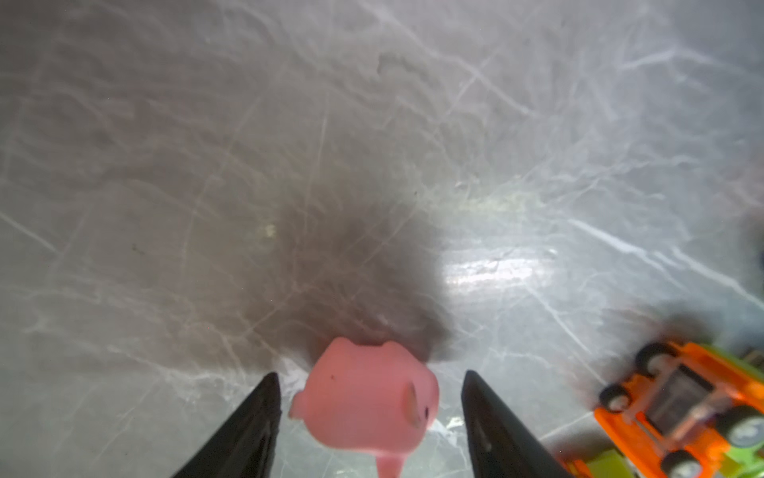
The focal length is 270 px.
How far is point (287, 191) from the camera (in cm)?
8.0
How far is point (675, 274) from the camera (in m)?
0.10
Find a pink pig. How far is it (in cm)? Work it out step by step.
Position in the image: (367, 400)
Opposite edges: (315, 365), (424, 433)
Size in the image = sqrt((424 - 315)**2 + (433 - 365)**2) = 128 px
Real size ~ 3.9 cm
Distance from the camera = focal length * real size / size in the image = 270 * 3.9 / 128 = 8.2 cm
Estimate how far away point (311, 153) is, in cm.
7.7
